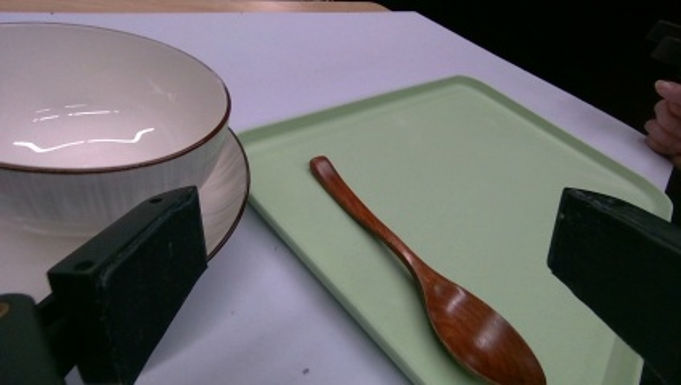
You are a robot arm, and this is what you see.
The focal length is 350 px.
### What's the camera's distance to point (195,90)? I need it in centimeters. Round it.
19 cm

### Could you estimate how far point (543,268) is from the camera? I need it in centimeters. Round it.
25 cm

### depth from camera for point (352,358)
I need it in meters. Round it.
0.17 m

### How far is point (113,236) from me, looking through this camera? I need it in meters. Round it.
0.06 m

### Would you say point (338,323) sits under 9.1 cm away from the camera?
No

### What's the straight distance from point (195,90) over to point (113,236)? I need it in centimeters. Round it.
14 cm

